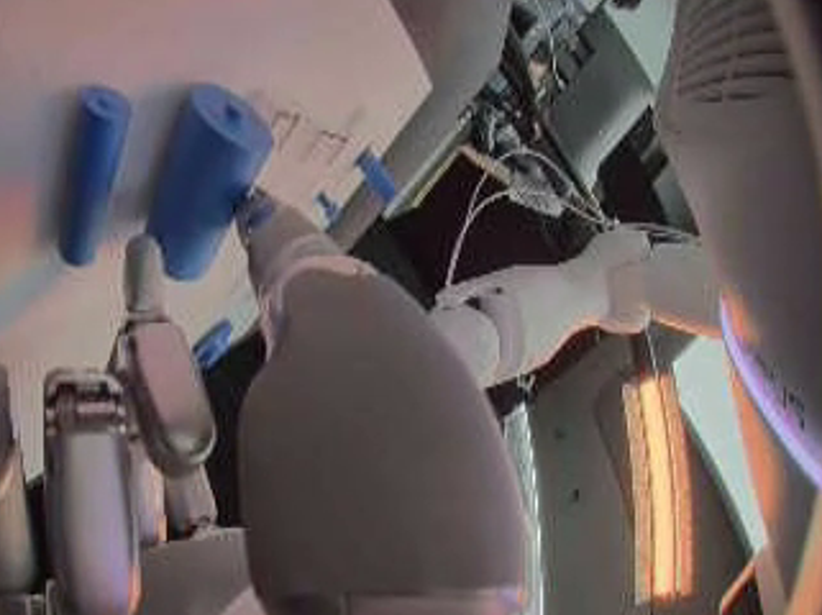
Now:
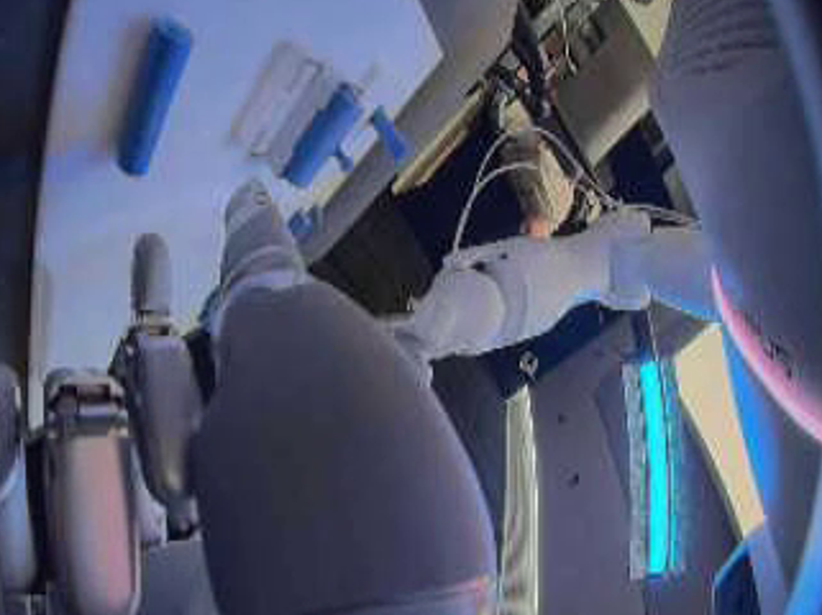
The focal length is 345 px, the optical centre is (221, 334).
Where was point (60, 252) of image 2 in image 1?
[12, 340]
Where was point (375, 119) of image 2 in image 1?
[361, 160]
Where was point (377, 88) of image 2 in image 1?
[361, 131]
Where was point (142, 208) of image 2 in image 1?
[102, 286]
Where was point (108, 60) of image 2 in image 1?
[35, 140]
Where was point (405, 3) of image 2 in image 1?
[390, 37]
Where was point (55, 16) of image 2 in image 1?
out of view
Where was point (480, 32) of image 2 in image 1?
[470, 58]
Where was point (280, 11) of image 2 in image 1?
[245, 59]
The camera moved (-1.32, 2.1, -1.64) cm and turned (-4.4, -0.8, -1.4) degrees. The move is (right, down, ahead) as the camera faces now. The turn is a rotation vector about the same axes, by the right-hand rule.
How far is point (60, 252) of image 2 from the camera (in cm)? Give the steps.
In image 1: (12, 340)
Lens distortion: too large to triangulate
Depth by eye ≈ 15.5 cm
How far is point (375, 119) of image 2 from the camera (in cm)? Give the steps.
In image 1: (361, 160)
Lens distortion: too large to triangulate
Depth by eye ≈ 26.7 cm
